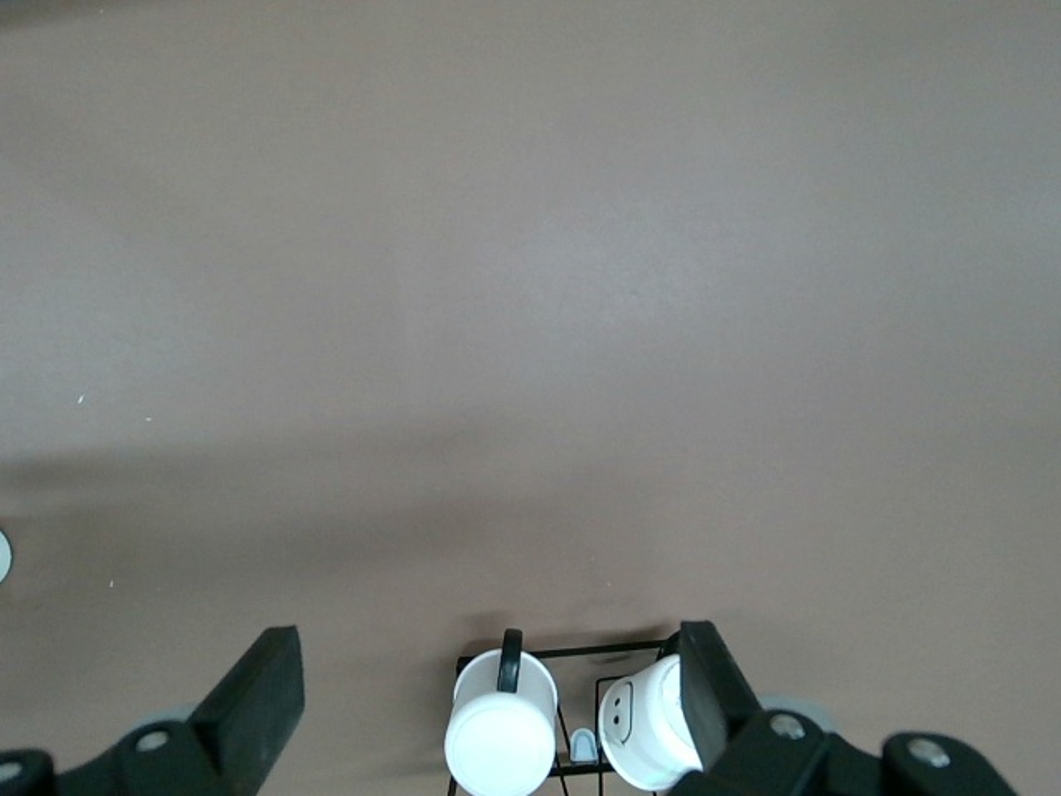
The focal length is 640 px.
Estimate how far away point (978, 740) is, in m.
0.652
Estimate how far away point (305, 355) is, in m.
0.607
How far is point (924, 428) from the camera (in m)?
0.619
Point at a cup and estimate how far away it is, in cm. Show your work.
Pixel: (503, 720)
Edges: (452, 710), (553, 714)
Apparent size = sqrt((553 - 452)**2 + (714 - 710)**2) = 101 px
Physical size ~ 7.8 cm
Depth = focal length * physical size / apparent size = 640 * 7.8 / 101 = 49.4 cm
